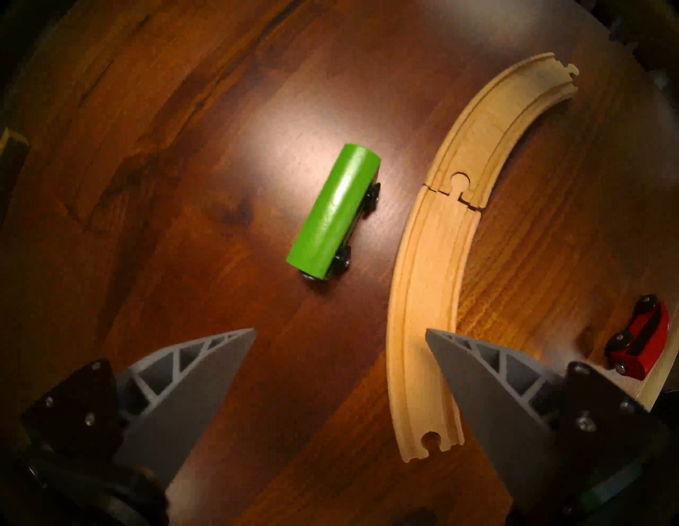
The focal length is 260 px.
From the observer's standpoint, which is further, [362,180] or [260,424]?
[260,424]

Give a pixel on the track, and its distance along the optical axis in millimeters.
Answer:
(434, 256), 149 millimeters

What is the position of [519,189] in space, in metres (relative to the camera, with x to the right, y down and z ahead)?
(0.120, -0.050, 0.158)

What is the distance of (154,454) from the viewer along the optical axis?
0.05 metres

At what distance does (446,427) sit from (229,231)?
18.6 centimetres

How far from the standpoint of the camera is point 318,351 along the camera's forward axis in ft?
0.53

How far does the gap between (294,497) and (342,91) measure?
0.29 meters

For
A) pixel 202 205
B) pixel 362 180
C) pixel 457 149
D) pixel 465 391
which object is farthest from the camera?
pixel 202 205

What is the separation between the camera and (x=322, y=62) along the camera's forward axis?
0.17 m

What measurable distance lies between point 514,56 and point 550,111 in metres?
0.05

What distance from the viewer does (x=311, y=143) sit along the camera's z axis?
0.17 meters

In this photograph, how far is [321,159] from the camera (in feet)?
0.55

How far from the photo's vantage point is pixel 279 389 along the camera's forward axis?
16.2 centimetres

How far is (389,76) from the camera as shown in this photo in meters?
0.17

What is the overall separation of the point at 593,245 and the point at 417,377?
156 millimetres

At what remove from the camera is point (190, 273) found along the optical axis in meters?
0.17

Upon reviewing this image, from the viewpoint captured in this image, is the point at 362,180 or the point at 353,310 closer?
the point at 362,180

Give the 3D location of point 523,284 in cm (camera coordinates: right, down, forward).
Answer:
(11.9, 1.3, 15.5)
